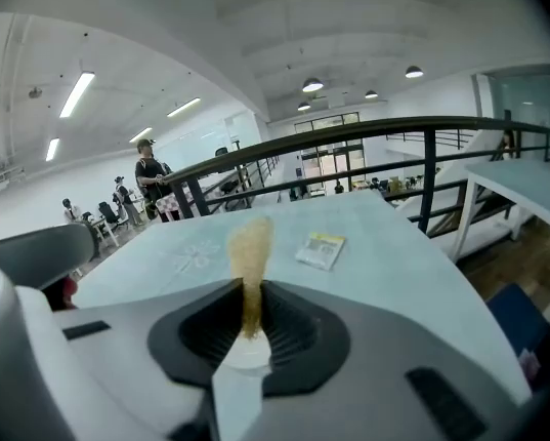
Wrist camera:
packet pixel	(321, 247)
